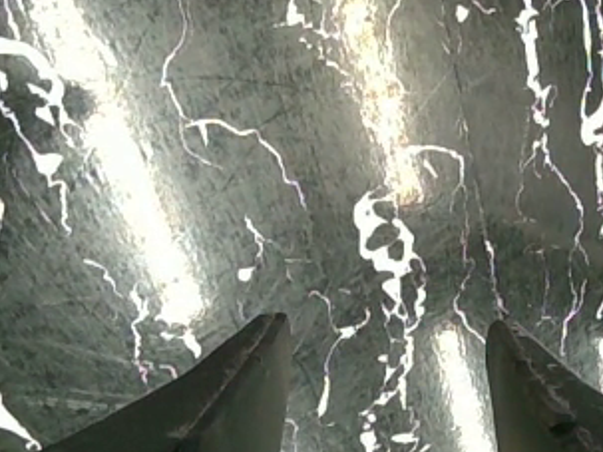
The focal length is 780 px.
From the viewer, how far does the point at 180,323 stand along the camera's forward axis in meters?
0.294

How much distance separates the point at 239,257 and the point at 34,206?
2.96 inches

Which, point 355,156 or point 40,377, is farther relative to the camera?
point 355,156

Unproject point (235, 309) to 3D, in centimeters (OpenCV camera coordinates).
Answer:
(-2.4, 3.2, 30.4)

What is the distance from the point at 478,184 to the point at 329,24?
0.104 m

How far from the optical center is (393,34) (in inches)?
11.85

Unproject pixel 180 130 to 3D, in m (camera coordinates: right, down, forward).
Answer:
(-0.041, -0.033, 0.273)

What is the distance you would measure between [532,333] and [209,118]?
0.208 meters

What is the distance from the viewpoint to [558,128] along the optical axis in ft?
1.168

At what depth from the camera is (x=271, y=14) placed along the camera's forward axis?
276 mm

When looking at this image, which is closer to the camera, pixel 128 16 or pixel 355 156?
pixel 128 16

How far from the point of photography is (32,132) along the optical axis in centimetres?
25.2

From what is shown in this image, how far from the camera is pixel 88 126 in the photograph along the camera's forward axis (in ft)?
0.850

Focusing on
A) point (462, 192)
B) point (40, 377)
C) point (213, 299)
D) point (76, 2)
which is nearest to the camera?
point (76, 2)

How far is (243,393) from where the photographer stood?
10.9cm

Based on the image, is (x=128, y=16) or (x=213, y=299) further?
(x=213, y=299)

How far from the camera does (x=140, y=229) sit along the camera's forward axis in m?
0.277

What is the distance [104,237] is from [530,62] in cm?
19.5

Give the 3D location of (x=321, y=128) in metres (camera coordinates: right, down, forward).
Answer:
(0.008, -0.037, 0.298)

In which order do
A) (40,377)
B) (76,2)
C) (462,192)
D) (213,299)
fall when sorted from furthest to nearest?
(462,192)
(213,299)
(40,377)
(76,2)

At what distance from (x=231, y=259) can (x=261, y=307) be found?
0.082 feet

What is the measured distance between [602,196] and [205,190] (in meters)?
0.213

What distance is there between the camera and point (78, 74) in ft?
0.831
